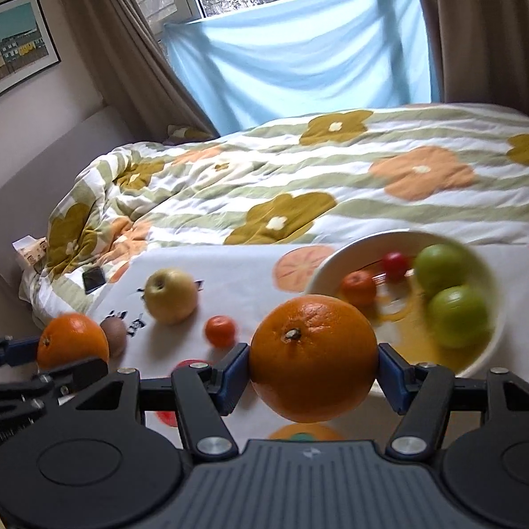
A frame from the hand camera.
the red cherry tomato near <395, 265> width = 3.1 centimetres.
